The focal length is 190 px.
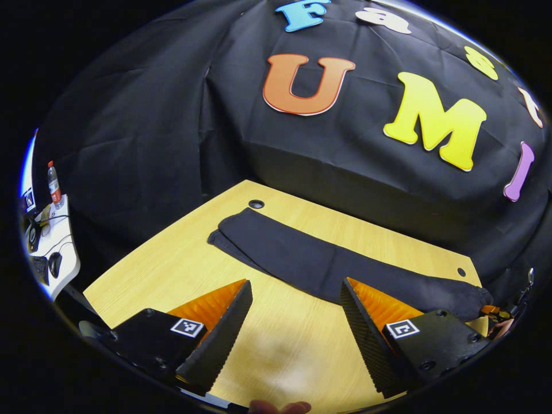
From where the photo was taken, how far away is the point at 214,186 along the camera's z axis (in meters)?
0.86

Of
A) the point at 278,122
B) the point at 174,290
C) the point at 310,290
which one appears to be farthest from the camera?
the point at 278,122

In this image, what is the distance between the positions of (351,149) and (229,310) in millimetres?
581

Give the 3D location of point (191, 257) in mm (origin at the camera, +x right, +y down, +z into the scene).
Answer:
(-190, 123, 364)

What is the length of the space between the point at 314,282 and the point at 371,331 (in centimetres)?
31.1

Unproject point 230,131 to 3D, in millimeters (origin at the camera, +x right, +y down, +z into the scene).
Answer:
(-198, -350, 690)

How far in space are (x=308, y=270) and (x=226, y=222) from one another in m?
0.25

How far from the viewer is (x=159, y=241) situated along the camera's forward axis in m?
0.38

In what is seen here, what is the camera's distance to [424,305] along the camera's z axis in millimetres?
282

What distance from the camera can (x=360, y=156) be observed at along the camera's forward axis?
1.718 ft

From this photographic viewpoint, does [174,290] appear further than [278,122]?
No

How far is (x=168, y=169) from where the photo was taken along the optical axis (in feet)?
2.27

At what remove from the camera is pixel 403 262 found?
1.461 ft

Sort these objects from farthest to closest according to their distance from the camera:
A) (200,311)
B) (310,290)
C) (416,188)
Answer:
(416,188)
(310,290)
(200,311)

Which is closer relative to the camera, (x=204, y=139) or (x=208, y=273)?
(x=208, y=273)

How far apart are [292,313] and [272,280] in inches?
3.59

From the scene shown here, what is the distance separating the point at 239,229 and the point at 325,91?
0.55m

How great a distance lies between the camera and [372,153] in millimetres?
502

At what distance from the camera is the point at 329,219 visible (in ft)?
1.92

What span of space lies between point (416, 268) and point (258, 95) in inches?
34.56

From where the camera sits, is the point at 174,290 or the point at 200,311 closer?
the point at 200,311

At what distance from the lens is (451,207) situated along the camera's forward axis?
0.44m

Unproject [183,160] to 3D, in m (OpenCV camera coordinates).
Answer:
(-0.414, -0.230, 0.720)
